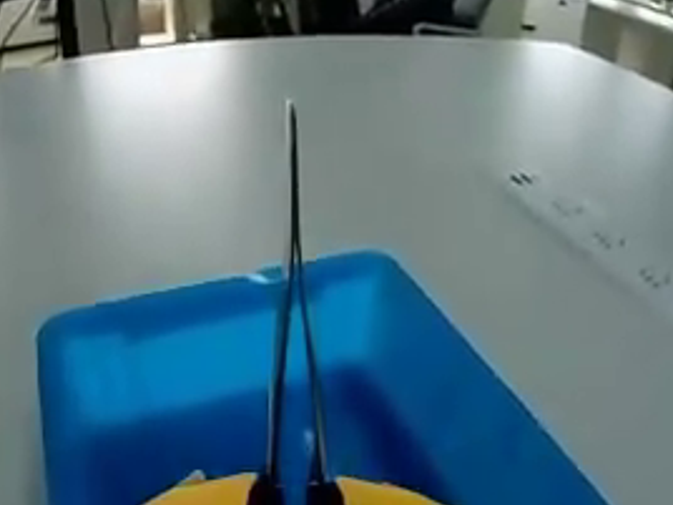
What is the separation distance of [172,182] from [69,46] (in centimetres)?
69.7

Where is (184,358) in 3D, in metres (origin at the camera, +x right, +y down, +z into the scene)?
(-0.050, 0.035, 0.169)

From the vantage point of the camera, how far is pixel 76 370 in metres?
0.15

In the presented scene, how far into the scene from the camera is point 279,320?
0.18 metres

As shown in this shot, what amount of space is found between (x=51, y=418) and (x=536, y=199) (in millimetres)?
323

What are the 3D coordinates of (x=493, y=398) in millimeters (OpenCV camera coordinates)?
(45, 41, 142)

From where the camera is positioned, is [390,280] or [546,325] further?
[546,325]

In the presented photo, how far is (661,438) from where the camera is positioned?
0.18 meters

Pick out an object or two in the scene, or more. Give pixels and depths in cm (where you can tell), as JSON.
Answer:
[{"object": "tweezers", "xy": [292, 285]}, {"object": "container", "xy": [149, 383], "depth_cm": 16.6}]

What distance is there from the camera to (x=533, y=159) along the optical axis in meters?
0.41

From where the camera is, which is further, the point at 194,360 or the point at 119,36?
the point at 119,36

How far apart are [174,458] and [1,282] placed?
0.15m

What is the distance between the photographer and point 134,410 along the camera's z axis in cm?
16.8

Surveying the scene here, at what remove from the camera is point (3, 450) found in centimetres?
15.6

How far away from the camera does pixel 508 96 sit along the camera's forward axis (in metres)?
0.56

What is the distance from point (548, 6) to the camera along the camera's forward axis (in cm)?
278.2

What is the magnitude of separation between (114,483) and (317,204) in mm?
206

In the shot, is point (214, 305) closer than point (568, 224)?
Yes
